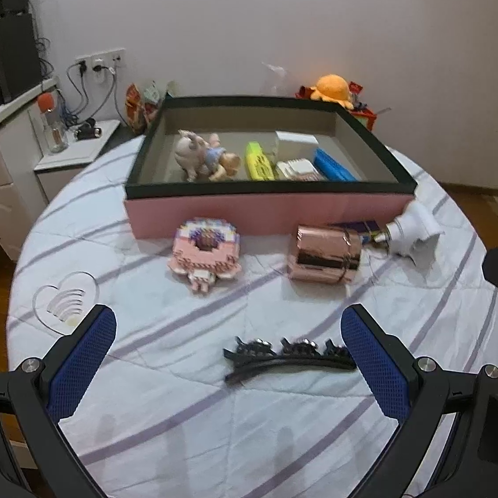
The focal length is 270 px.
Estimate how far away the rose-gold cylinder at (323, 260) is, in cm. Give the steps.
Physical size: about 4.3 cm
Endpoints: (321, 282), (328, 227)
Size in pixels = sqrt((328 - 321)^2 + (282 - 227)^2) = 55 px
Depth = focal length * physical size / size in pixels = 270 * 4.3 / 55 = 21.1 cm
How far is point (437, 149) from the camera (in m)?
1.332
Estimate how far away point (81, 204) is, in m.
0.280
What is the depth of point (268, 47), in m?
0.985
